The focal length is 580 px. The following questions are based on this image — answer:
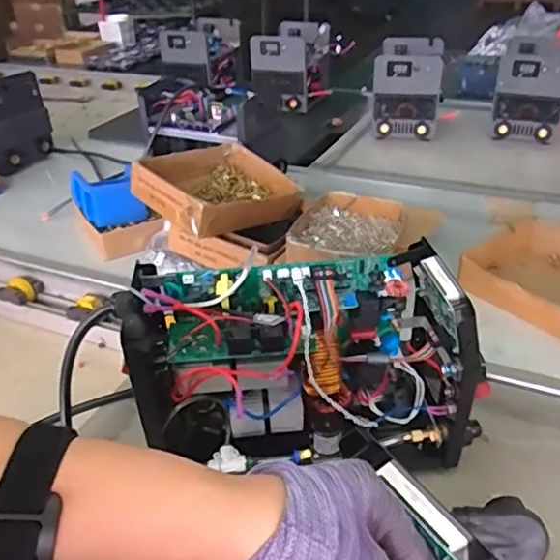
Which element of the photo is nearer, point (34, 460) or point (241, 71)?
point (34, 460)

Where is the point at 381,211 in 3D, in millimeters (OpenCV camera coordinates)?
(158, -107, 901)

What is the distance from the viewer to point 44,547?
0.794 feet

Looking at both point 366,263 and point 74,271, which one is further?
point 74,271

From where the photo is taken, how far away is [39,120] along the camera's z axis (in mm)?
1294

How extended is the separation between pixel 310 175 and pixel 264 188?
31.1 cm

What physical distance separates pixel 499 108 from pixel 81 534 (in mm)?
1345

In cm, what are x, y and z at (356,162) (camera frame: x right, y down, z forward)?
(17.4, -26.7, 131.9)

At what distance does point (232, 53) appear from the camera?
1.669 meters

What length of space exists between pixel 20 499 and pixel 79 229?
2.916 ft

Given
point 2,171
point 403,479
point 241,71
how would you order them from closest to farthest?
point 403,479 < point 2,171 < point 241,71

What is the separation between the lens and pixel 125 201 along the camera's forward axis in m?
0.939

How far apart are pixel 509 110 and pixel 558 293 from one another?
62.7cm

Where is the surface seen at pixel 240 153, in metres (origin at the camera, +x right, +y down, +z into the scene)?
(-0.070, -0.223, 1.018)

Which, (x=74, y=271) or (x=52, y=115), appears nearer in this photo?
(x=74, y=271)

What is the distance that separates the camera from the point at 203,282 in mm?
542

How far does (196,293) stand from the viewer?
1.789ft

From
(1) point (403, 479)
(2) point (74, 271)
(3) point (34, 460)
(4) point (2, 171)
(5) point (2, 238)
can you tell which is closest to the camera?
(3) point (34, 460)

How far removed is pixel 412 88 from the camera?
1326 millimetres

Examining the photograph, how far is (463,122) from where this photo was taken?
1.405 m

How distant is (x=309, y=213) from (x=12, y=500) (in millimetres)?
700

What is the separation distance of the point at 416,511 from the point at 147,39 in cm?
258.0

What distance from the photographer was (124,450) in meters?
0.259
